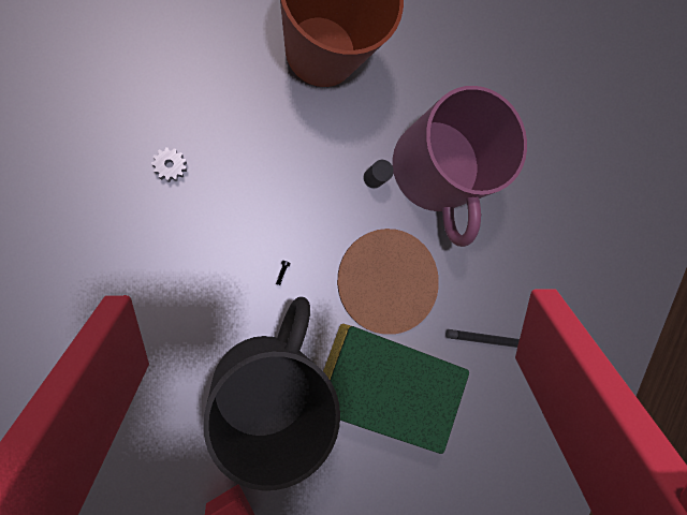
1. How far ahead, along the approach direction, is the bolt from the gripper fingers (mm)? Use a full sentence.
Counting only the direction the gripper points, the bolt is ahead of the jaw tips by 238 mm.
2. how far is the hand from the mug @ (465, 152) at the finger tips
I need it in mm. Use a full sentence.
The gap from the gripper tips to the mug @ (465, 152) is around 359 mm.
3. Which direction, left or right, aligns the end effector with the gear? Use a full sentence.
The gear lies to the gripper's left.
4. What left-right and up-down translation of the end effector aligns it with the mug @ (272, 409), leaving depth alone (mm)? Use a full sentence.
The planar move that aligns the end effector with the mug @ (272, 409) is 51 mm to the left and 224 mm down.
